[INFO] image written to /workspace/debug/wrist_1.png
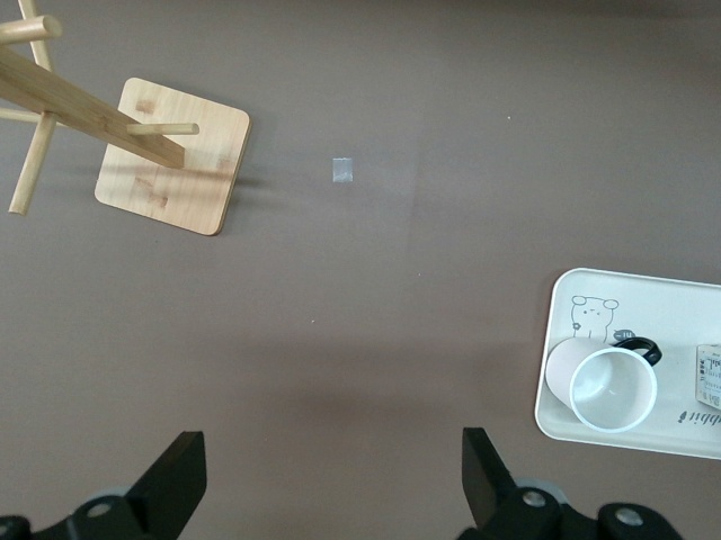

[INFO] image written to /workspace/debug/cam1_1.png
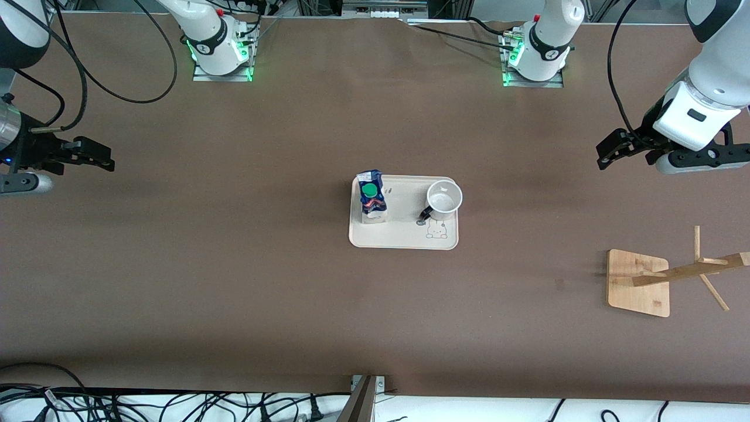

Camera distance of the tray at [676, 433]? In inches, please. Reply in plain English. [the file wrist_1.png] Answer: Its depth is about 21.9 inches.
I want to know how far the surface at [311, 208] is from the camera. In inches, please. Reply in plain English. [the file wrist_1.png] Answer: 21.4 inches, roughly.
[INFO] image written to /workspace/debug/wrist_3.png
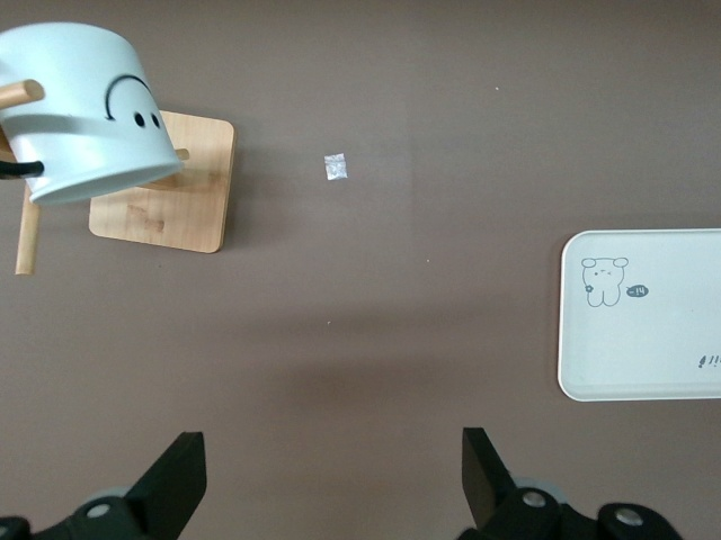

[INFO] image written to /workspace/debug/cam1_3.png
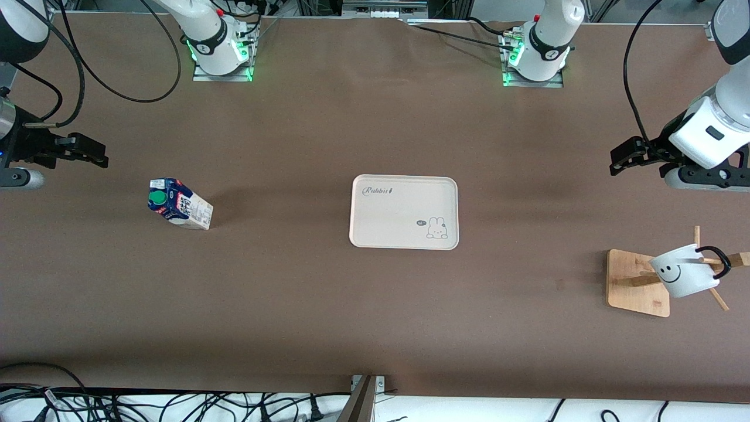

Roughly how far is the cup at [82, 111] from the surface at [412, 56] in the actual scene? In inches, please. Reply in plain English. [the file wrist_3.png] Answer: Close to 15.3 inches.
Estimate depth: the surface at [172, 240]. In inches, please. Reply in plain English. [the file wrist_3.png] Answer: Close to 20.9 inches.
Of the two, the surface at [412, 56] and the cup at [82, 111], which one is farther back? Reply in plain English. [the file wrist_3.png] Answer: The surface at [412, 56] is further.
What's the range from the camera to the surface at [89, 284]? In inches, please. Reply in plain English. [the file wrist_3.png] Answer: Depth: 21.3 inches.
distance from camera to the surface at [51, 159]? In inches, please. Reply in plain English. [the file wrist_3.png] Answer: Estimated at 9.8 inches.
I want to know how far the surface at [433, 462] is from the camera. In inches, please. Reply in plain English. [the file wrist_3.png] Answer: Around 22.5 inches.
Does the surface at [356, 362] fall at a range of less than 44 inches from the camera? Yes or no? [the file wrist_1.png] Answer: Yes
